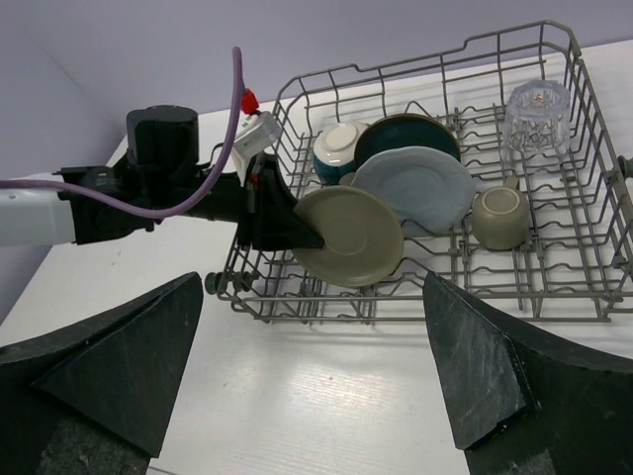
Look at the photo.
the grey-brown mug horizontal offset from tool tip - 20.4 cm right
fingertips to the grey-beige plate at 359,228 along approach axis - 22.2 cm
the grey-beige plate at 359,228 lateral side vs the fingertips - right
the dish rack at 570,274 from gripper fingertips - 39.8 cm
the grey-brown mug ahead of fingertips along the gripper's pointing direction - 22.3 cm
